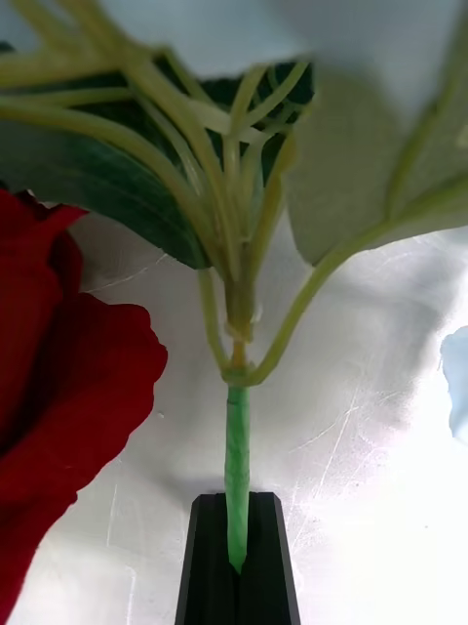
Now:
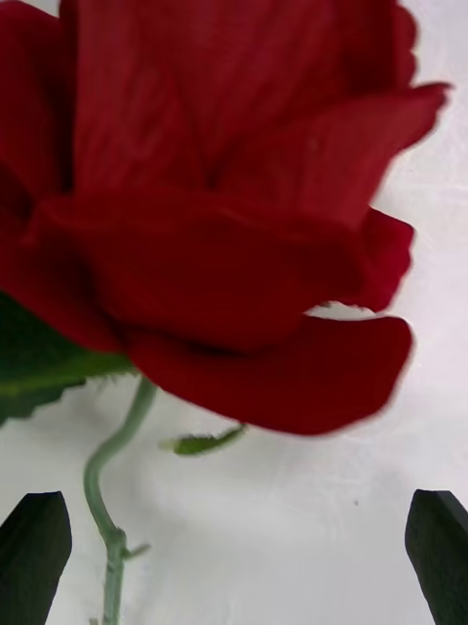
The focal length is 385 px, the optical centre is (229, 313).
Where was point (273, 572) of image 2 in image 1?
out of view
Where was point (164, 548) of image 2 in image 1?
out of view
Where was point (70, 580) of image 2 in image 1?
out of view
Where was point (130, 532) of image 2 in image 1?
out of view
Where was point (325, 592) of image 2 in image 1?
out of view
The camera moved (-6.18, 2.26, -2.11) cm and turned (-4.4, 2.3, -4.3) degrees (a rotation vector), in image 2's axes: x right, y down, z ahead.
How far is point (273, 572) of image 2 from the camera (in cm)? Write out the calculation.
Match in image 1: out of view, so can't triangulate
Estimated depth ≈ 15.1 cm
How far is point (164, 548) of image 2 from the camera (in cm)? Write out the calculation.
Match in image 1: out of view, so can't triangulate
Estimated depth ≈ 14.8 cm
